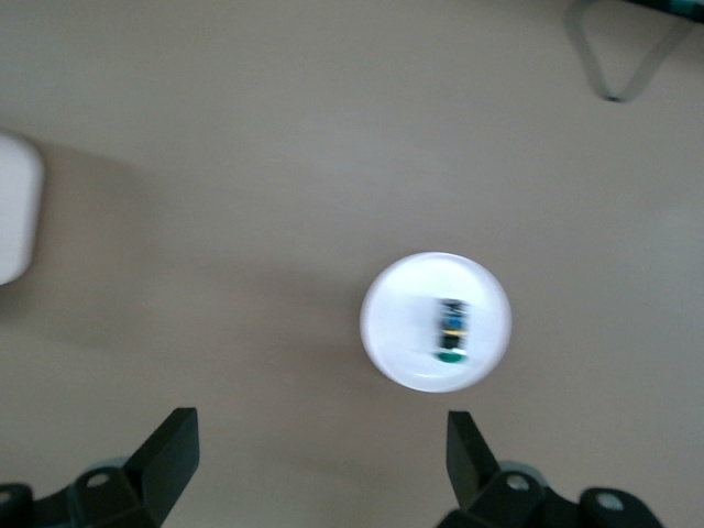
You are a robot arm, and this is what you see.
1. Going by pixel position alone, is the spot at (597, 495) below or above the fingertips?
The spot at (597, 495) appears below the fingertips in the camera image.
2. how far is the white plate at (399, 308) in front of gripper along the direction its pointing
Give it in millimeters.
The forward offset of the white plate at (399, 308) from the gripper's fingertips along the gripper's pointing direction is 392 millimetres.
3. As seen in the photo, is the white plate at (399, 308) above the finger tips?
Yes.
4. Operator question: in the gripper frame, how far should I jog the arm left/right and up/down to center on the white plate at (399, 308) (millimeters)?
The in-plane displacement from the gripper axis to the white plate at (399, 308) amounts to 74 millimetres to the right and 42 millimetres down.
